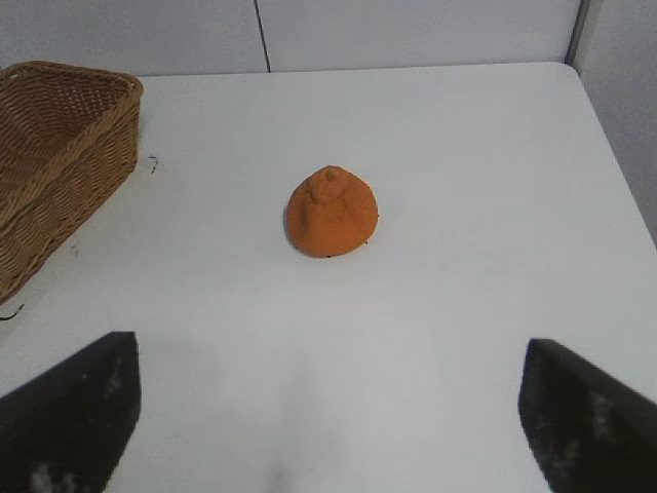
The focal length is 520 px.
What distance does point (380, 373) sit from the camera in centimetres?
38.7

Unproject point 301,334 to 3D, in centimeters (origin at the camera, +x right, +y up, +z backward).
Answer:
(-2.4, -7.9, -41.5)

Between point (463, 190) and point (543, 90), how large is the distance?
0.208 metres

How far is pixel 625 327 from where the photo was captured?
40.0 centimetres

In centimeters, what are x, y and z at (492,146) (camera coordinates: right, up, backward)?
(17.1, 9.4, -56.4)

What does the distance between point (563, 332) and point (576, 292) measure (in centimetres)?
4.3

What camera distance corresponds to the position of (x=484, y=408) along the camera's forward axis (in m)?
0.363

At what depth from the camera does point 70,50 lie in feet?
2.310

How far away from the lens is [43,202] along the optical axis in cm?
45.6

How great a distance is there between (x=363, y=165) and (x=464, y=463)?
1.027 feet

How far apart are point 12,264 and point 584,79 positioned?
64.9cm

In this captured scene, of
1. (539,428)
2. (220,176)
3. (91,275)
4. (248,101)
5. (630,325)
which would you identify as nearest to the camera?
(539,428)

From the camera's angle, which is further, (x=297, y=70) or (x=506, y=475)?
(x=297, y=70)

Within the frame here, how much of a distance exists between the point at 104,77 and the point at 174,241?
19.2cm

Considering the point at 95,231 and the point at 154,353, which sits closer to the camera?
the point at 154,353

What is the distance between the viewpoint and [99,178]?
0.510 meters

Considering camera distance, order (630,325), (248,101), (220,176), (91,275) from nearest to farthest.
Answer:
(630,325), (91,275), (220,176), (248,101)

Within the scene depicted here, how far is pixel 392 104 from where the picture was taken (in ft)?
2.082

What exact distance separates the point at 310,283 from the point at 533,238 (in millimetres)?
201

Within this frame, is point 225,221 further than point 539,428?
Yes

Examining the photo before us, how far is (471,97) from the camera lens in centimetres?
63.3

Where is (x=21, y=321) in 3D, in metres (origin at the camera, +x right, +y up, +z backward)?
(-0.260, -0.073, -0.444)

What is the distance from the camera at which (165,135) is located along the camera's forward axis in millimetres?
622
